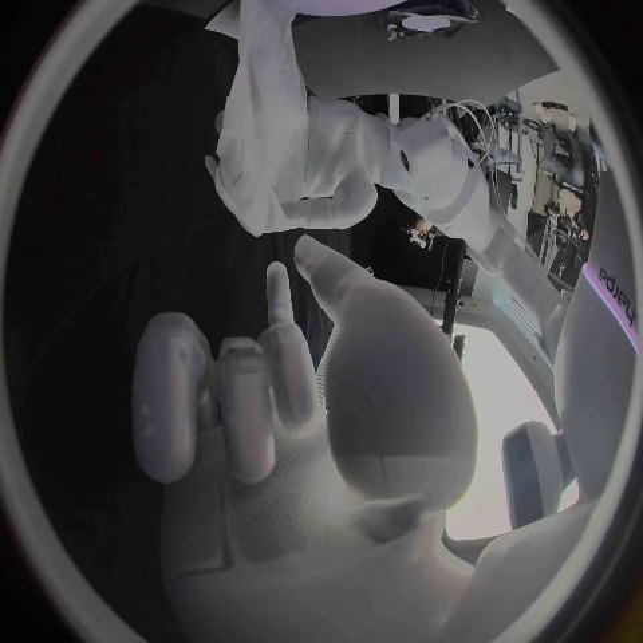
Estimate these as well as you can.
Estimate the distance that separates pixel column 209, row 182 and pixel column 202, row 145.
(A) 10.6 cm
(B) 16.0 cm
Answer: A
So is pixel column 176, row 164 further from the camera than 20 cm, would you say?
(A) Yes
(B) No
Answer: A
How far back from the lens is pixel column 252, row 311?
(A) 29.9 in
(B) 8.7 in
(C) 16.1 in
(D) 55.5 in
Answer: A
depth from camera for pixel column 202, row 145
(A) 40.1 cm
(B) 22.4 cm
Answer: A
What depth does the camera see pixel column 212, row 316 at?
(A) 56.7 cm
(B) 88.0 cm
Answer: A
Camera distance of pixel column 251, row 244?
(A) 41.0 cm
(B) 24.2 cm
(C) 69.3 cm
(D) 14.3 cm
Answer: C
